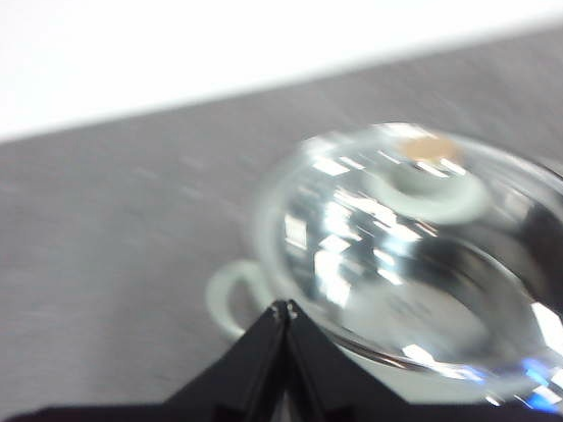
[request] between the spot at (456, 299) and the spot at (249, 130) which is further from camera
[reply] spot at (249, 130)
[request] between the spot at (297, 55) and the spot at (57, 206) which is further from camera
[reply] spot at (297, 55)
[request] between the spot at (345, 262) and the spot at (13, 158) which is further from camera
[reply] spot at (13, 158)
